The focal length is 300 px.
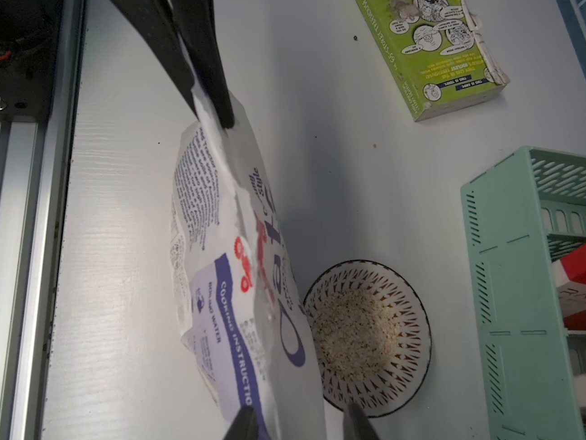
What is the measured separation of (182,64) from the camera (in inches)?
4.01

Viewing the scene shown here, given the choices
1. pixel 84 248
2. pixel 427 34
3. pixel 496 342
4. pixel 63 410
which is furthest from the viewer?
pixel 427 34

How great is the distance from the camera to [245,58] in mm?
376

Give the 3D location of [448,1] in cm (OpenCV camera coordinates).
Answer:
(21.0, -27.3, 43.1)

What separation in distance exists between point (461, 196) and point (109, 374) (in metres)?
0.413

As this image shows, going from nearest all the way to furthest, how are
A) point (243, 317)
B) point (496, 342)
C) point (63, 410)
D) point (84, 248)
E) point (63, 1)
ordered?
point (243, 317), point (63, 410), point (84, 248), point (496, 342), point (63, 1)

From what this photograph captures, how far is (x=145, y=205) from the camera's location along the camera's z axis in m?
0.299

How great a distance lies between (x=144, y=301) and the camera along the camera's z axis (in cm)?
27.1

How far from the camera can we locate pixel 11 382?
232 millimetres

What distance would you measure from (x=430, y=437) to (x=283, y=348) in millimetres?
272

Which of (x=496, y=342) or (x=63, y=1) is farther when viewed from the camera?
(x=63, y=1)

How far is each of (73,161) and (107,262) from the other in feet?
0.332

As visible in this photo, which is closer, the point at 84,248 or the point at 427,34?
the point at 84,248

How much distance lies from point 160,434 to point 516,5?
755 mm

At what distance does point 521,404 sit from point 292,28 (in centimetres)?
46.1

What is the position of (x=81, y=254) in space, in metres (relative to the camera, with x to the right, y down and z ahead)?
(-0.192, 0.030, 0.274)

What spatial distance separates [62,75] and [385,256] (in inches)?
14.92

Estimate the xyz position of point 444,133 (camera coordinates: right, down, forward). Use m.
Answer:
(0.199, -0.104, 0.410)

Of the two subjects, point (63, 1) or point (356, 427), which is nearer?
point (356, 427)

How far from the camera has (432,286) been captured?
33.7 centimetres

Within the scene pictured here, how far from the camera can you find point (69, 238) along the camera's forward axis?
276mm

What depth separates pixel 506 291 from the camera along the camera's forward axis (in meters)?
0.301

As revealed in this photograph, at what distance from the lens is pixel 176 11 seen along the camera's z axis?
9.4cm
